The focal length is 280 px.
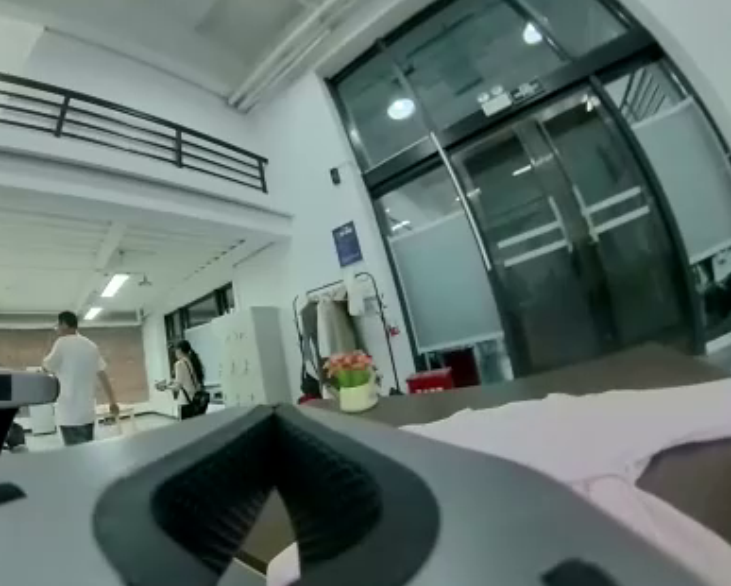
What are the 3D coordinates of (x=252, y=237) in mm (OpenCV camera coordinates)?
(-1324, -667, 3148)

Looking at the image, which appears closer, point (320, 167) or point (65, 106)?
point (65, 106)

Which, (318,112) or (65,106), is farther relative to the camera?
(318,112)

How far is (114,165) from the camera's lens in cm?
155.5

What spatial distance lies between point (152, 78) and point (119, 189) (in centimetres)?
214.6

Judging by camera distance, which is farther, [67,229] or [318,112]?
[318,112]

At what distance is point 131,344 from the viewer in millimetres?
5572

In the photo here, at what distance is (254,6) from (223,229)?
10.673 feet

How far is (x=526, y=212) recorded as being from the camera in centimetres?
253.3

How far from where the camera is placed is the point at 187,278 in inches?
188.38

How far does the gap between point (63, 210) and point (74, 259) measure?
2023 millimetres

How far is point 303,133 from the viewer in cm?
337.7

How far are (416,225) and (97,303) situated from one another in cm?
601.0

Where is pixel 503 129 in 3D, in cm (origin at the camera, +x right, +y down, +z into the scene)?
(141.5, -151.1, 254.8)

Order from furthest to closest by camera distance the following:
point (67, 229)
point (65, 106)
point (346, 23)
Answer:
point (346, 23), point (67, 229), point (65, 106)

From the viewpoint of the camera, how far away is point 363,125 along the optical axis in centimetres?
340.8

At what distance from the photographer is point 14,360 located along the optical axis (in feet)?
10.36

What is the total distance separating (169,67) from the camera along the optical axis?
2.52m

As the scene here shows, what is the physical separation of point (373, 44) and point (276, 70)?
138.6 centimetres

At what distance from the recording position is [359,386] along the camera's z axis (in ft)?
3.03

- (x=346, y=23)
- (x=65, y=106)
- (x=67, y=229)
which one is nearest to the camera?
(x=65, y=106)

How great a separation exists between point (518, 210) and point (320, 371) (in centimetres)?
240.3

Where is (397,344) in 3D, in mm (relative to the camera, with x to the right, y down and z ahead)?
(326, 513, 2919)
